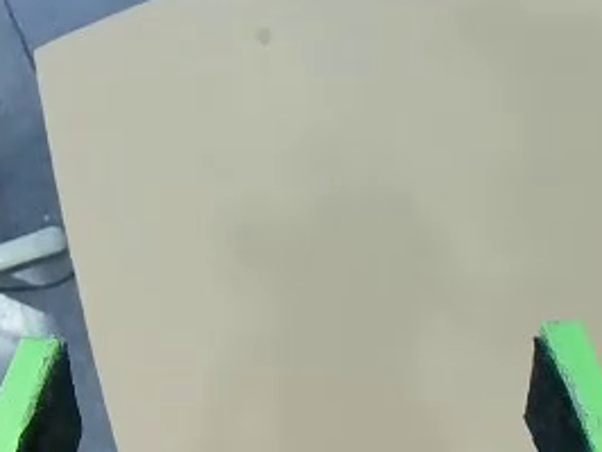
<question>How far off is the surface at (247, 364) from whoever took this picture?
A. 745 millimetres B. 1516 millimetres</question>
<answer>A</answer>
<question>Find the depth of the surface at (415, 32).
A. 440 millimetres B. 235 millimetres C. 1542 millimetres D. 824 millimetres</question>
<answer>D</answer>
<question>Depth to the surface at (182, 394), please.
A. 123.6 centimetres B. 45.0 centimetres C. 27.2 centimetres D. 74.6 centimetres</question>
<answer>D</answer>
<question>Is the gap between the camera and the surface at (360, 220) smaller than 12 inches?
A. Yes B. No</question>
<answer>B</answer>
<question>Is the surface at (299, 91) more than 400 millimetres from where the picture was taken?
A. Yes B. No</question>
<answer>A</answer>
